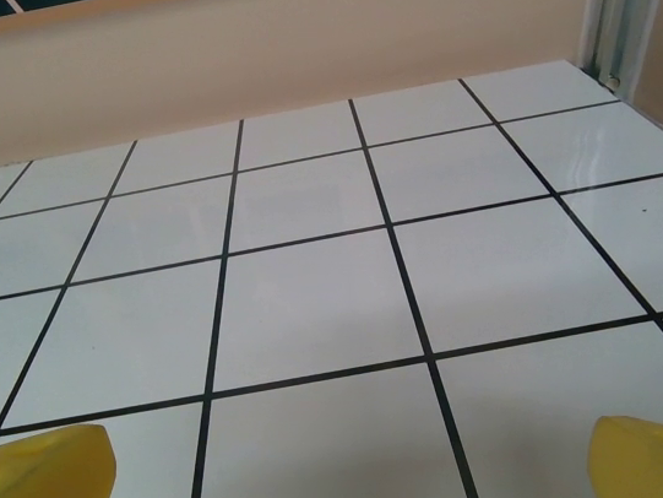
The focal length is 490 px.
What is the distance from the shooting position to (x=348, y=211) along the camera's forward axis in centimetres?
30.7

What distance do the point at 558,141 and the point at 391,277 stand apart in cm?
17.1

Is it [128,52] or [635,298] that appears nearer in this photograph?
[635,298]

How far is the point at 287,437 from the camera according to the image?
192 mm

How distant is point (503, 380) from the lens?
196 millimetres

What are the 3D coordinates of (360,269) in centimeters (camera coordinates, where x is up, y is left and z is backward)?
(-1.1, -1.6, -26.3)

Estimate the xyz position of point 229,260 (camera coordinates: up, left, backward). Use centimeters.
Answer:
(-0.7, 6.0, -28.8)

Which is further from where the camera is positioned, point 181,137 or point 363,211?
point 181,137

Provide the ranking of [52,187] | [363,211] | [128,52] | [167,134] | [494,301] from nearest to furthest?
1. [494,301]
2. [363,211]
3. [52,187]
4. [128,52]
5. [167,134]

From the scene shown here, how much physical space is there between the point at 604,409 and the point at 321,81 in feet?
1.21

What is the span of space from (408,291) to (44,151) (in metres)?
0.41

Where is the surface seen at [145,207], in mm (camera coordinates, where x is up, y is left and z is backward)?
(30, 135, -353)

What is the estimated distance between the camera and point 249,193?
0.34 m

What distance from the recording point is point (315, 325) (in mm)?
236

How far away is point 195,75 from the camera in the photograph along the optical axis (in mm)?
448

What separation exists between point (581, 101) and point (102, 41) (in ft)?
1.32

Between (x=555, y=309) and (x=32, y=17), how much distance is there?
0.46 meters

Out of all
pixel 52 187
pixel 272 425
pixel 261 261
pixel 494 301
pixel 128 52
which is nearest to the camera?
pixel 272 425

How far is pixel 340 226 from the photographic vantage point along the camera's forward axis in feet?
0.97

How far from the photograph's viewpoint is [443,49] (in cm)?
44.8

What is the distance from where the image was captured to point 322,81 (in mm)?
456

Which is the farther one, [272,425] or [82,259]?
[82,259]

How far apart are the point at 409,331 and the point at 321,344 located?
0.04 metres
